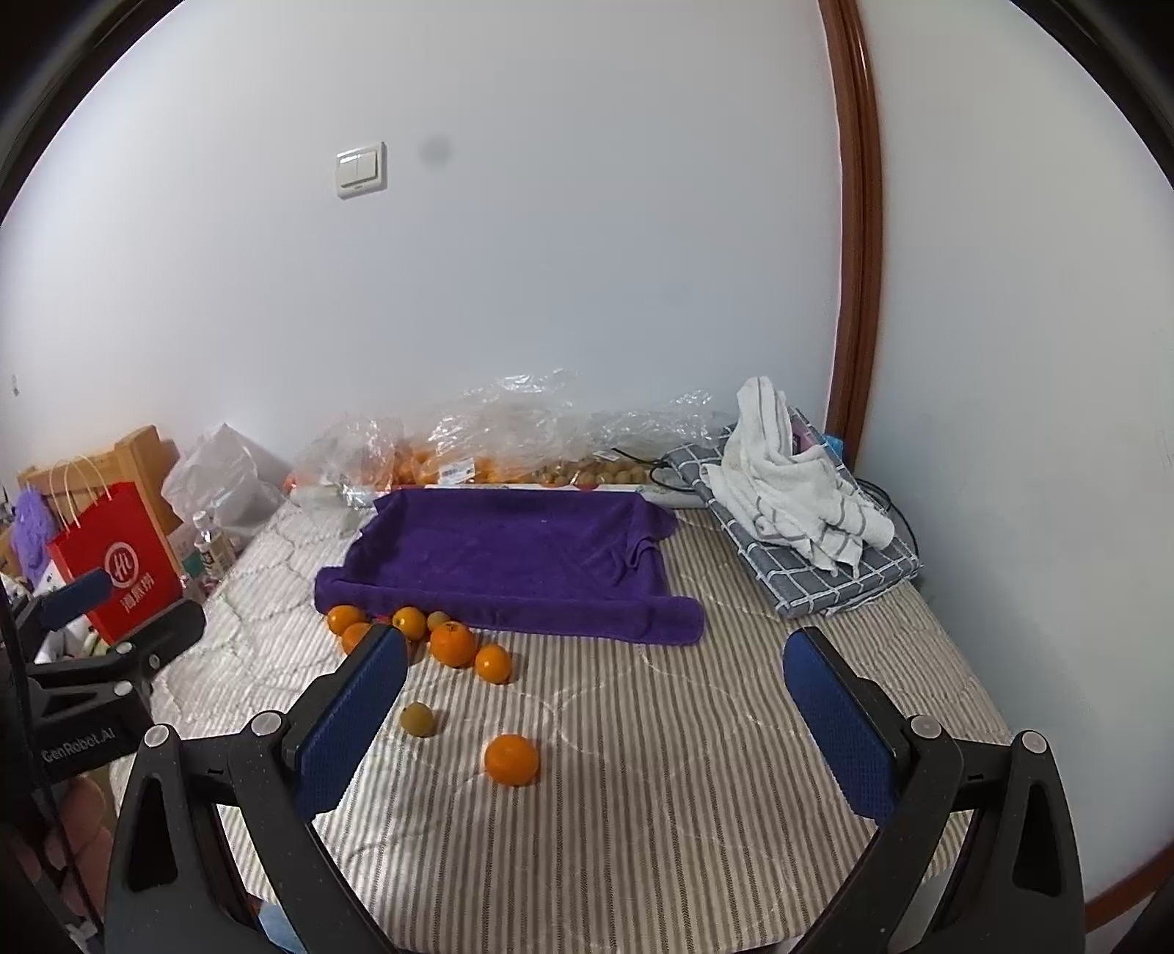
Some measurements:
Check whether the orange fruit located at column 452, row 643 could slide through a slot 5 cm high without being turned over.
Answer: yes
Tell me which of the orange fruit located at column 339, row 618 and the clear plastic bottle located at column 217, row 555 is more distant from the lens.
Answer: the clear plastic bottle
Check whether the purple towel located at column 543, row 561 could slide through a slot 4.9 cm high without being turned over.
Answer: yes
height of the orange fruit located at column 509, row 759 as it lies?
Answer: 3.3 cm
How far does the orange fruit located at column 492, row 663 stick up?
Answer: 2.6 cm
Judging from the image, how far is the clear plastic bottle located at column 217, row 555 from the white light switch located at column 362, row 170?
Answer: 66.1 cm
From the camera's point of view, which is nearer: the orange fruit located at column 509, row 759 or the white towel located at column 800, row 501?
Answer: the orange fruit
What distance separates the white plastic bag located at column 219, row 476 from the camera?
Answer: 57.8 cm
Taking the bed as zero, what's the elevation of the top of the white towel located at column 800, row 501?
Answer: 15.7 cm
